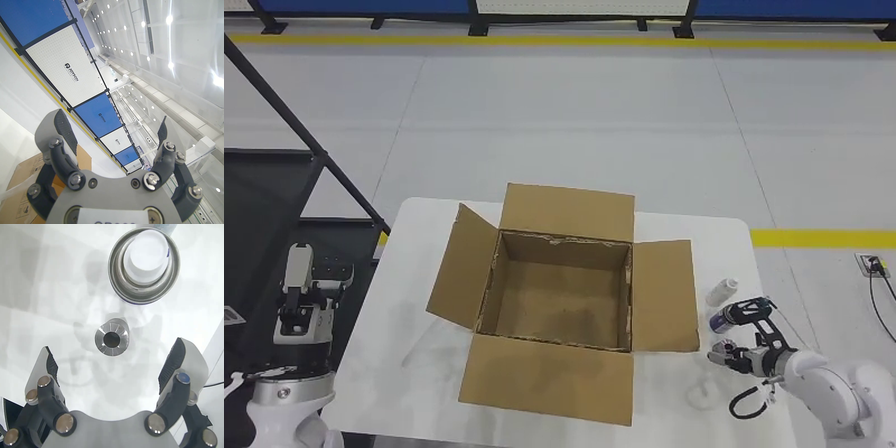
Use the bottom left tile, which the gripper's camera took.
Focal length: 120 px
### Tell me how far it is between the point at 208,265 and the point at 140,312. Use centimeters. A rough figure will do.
10 centimeters.

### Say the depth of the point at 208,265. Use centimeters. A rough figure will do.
14 centimeters.

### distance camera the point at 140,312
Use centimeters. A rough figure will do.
17 centimeters.

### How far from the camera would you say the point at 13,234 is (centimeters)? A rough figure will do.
16 centimeters.

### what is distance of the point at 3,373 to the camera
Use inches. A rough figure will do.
9 inches.

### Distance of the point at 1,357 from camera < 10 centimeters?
No.

